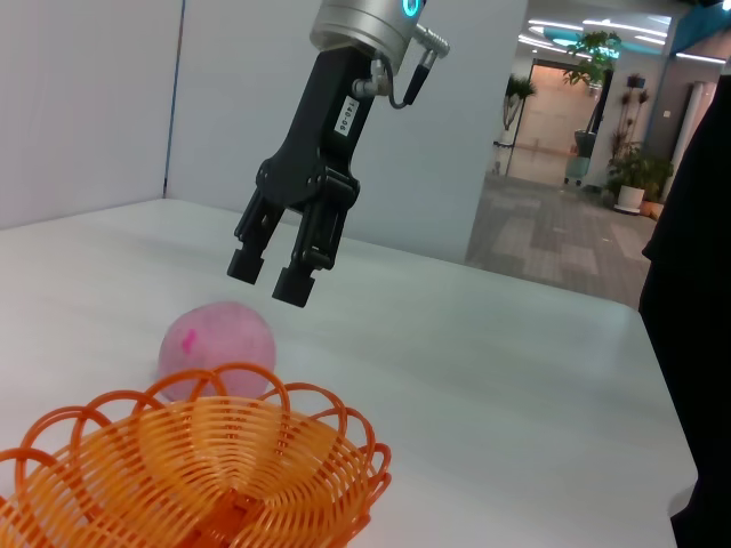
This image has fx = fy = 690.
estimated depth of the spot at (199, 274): 56.5 cm
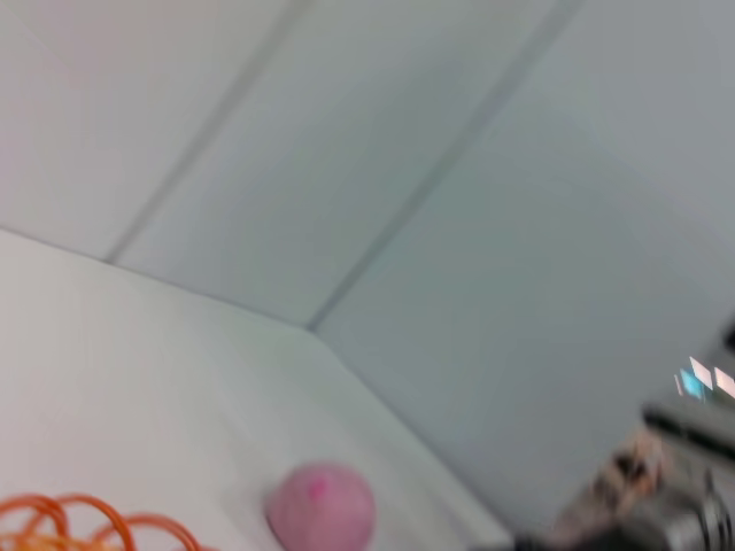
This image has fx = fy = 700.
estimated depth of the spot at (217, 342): 60.1 cm
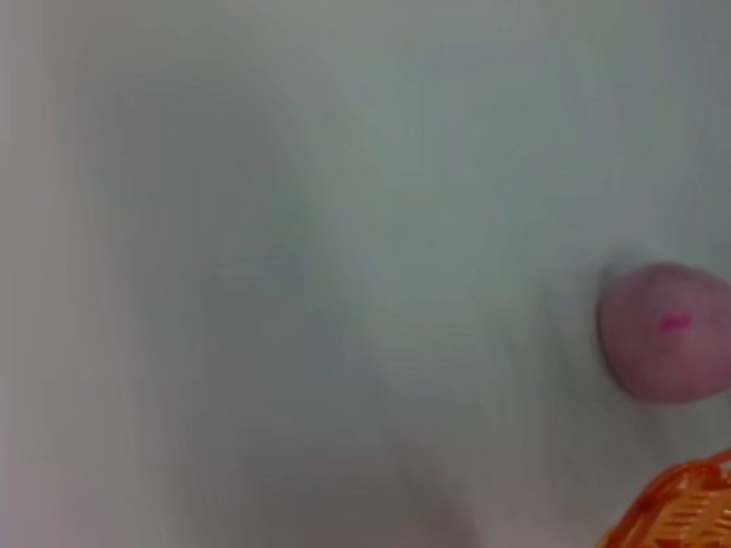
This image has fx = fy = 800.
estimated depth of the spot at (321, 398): 26.1 cm
